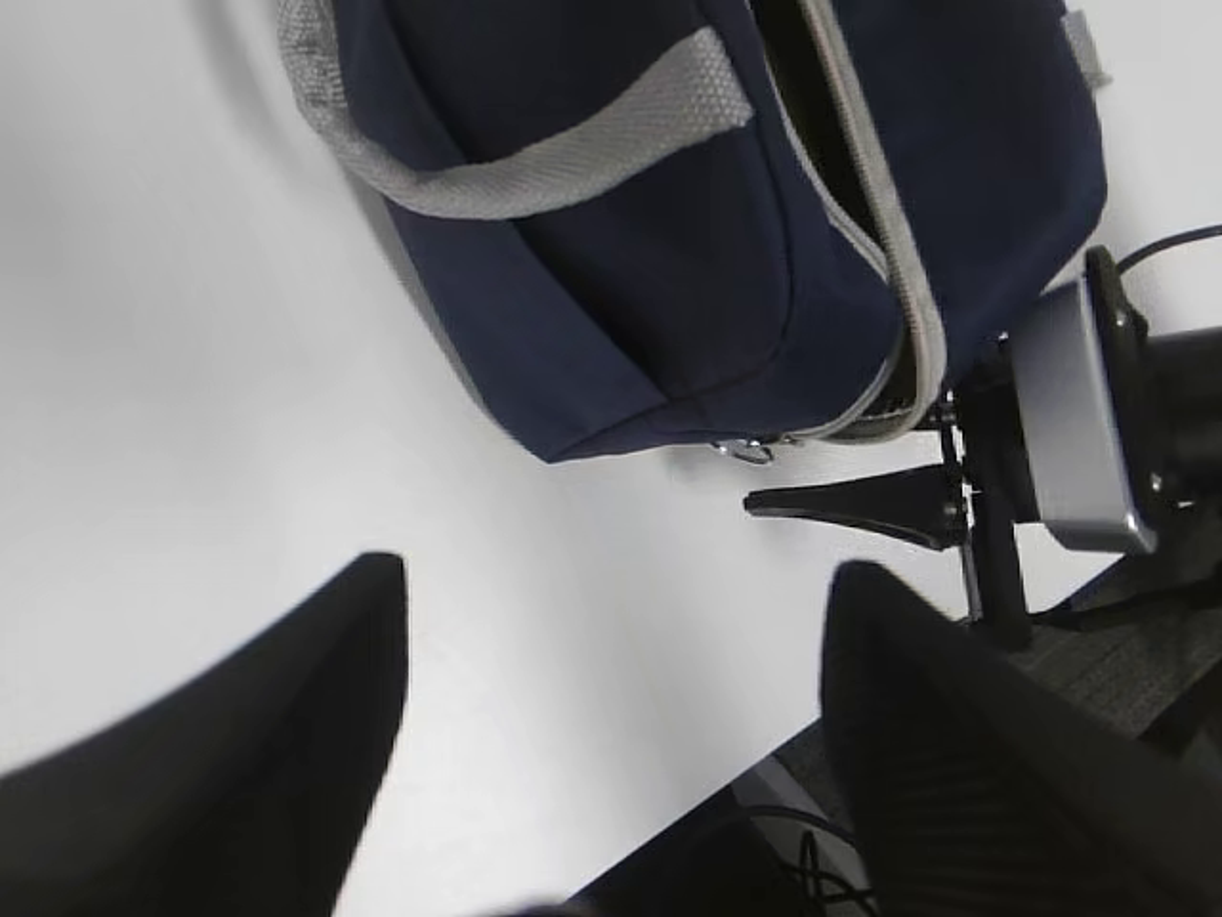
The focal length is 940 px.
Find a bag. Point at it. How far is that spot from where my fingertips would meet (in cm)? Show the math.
Where the fingertips would meet: pixel (628, 675), depth ≈ 12.0 cm
Bag: pixel (694, 220), depth ≈ 21.9 cm
Forward = object depth − fingertip depth = 21.9 − 12.0 = 9.9 cm
Right of the fingertips ≈ 1.7 cm
Down from the fingertips ≈ -8.0 cm
Straight-line distance = √(forward² + right² + down²) = √(9.9² + 1.7² + (-8.0)²) = 12.8 cm
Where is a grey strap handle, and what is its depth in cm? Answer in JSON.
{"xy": [684, 100], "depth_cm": 19.6}
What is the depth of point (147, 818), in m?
0.060
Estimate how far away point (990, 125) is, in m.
0.244
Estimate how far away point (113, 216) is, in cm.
35.5
